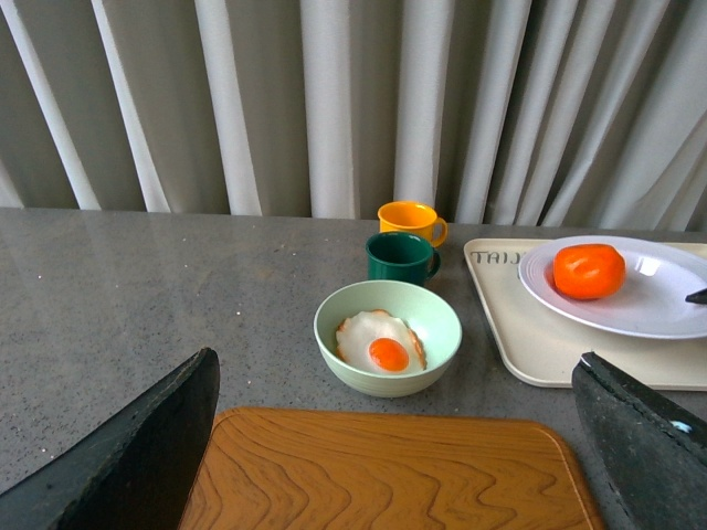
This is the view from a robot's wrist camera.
the spot at pixel [591, 148] depth estimate (mm): 609
distance camera to the spot at pixel [166, 370] (mm): 417
the spot at pixel [450, 215] depth (from camera) (mm): 720
camera range to the spot at pixel [428, 113] (mm): 586
the spot at pixel [683, 487] camera depth (mm): 70
